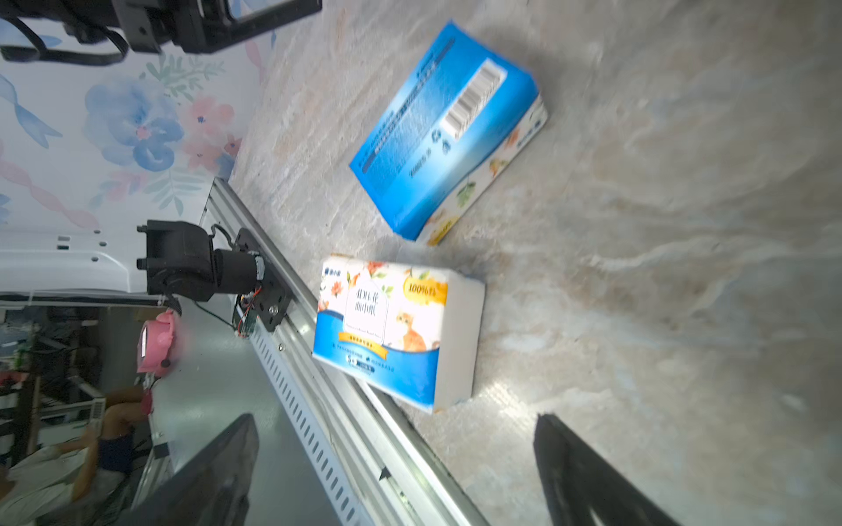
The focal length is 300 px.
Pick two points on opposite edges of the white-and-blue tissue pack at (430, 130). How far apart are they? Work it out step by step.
Actual size: about 10.7 cm
Edges: (391, 102), (495, 177)
Size in the image = sqrt((495 - 391)^2 + (177 - 102)^2) = 128 px
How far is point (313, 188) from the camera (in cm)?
42.5
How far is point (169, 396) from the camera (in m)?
0.643
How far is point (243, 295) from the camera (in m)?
0.460
